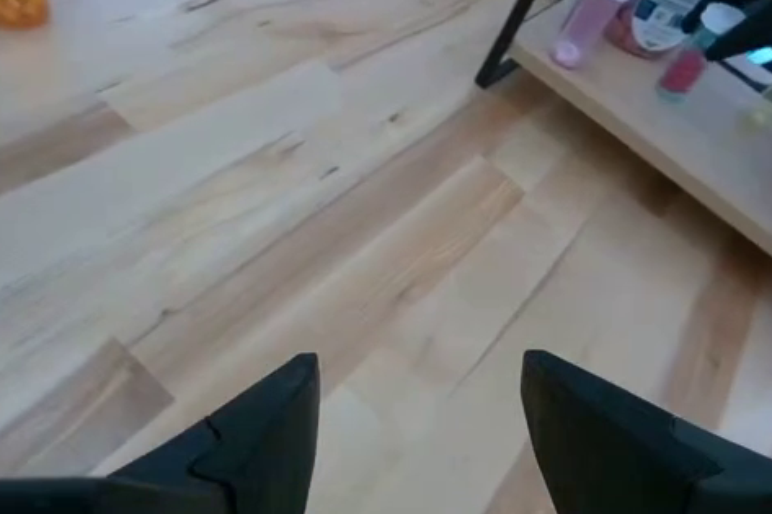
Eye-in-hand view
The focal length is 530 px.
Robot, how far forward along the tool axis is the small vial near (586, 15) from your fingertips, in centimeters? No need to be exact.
31 centimeters
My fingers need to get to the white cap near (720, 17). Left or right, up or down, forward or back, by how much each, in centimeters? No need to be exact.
21 centimeters to the right; 10 centimeters up; 28 centimeters forward
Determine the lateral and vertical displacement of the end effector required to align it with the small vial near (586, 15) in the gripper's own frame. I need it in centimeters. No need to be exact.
14 centimeters to the right; 11 centimeters up
